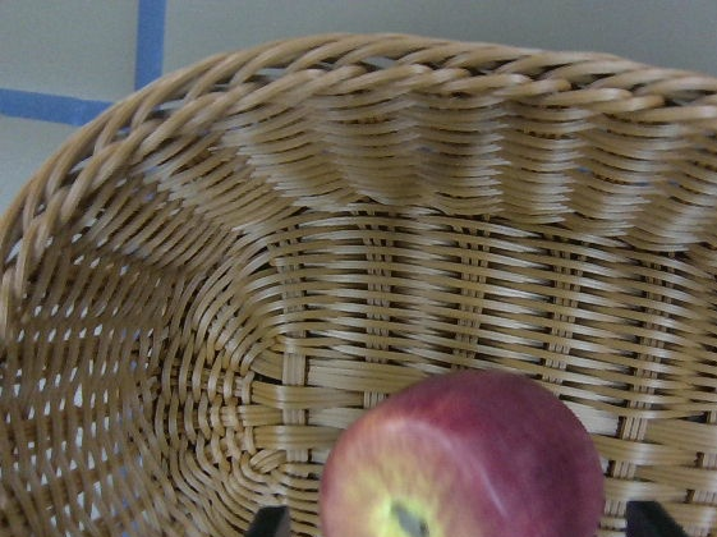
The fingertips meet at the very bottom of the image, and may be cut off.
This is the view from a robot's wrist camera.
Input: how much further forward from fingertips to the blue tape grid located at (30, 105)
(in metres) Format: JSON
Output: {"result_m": 0.075}
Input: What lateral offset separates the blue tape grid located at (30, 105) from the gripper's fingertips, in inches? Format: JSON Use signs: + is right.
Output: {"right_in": -6.1}
